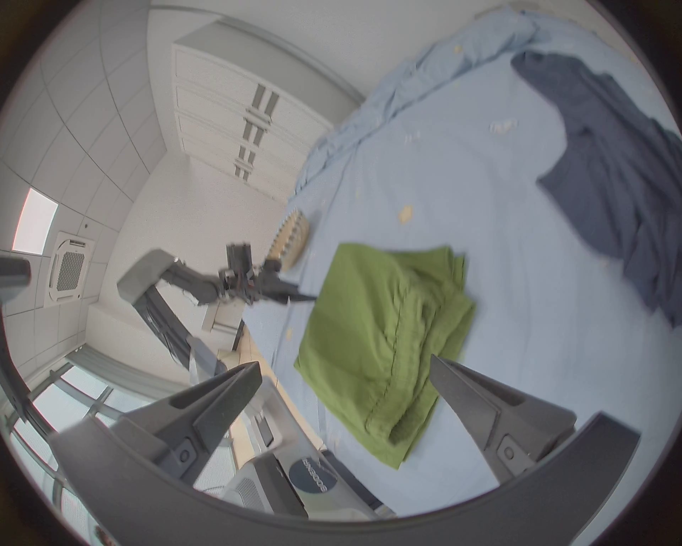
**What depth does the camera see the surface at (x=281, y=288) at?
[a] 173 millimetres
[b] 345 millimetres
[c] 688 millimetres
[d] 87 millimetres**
[b]

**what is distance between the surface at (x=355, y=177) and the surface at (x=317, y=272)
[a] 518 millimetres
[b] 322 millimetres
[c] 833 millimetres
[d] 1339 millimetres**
[b]

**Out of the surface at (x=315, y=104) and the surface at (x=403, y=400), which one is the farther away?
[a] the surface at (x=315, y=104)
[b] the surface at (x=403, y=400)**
[a]

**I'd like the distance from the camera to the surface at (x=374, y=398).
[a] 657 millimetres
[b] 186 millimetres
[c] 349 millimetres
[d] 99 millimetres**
[b]

